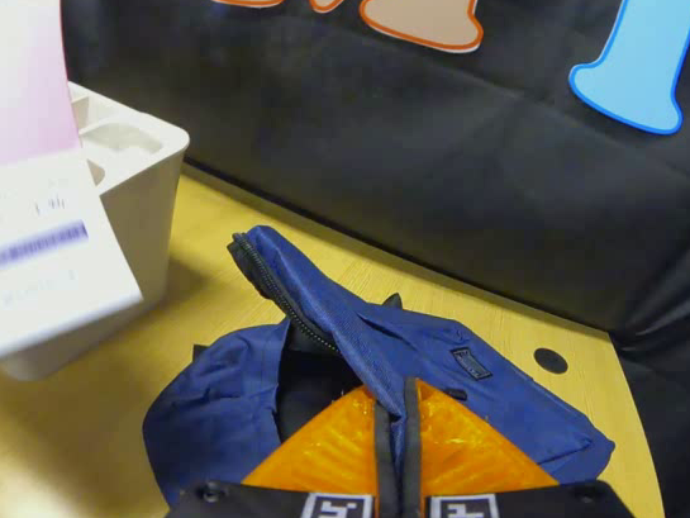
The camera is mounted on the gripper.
point <518, 470> distance from point <163, 136> (centimetres) = 39
point <518, 470> z distance from camera (centimetres) = 8
point <584, 357> camera depth (centimetres) = 53
lens-to-point <169, 147> distance (centimetres) = 33
which farther point <672, 194> vs point <556, 442> = point <672, 194>
point <215, 416> or point <163, 136> in front = point <215, 416>
d(point <169, 147>, point <215, 416>) (centimetres) = 26
